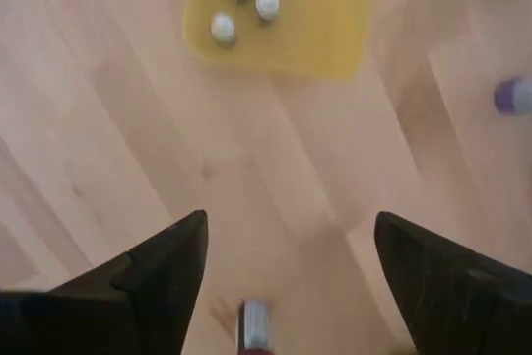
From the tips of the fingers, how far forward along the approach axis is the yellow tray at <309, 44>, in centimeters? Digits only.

20.7

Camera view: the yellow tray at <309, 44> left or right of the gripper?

right

